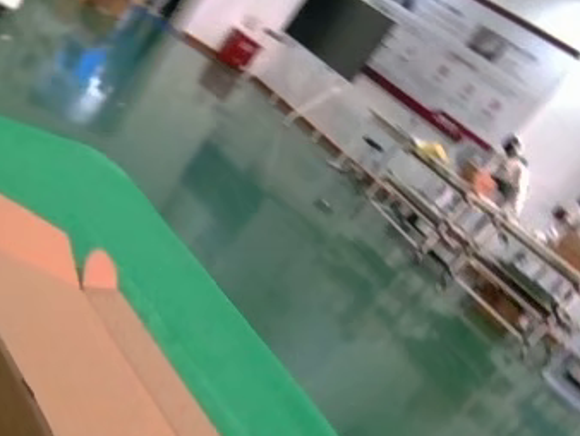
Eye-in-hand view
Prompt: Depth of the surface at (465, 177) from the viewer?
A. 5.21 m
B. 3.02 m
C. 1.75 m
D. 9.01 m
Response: A.

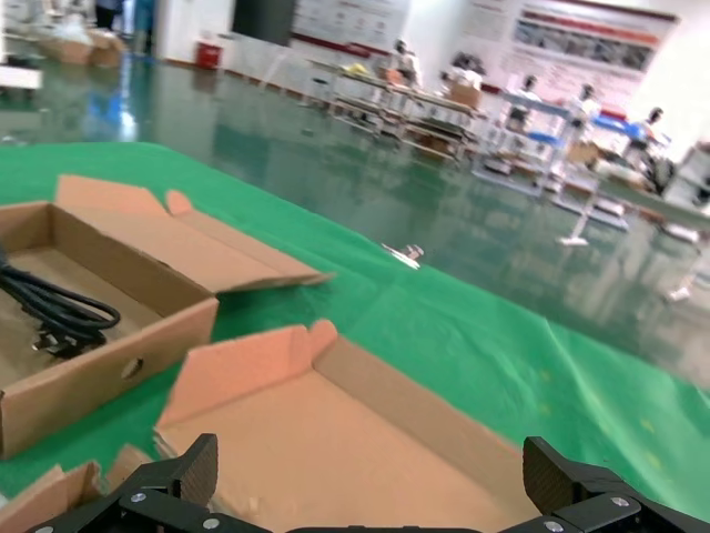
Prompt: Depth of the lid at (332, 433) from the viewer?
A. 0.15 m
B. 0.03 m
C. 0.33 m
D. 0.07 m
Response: C.

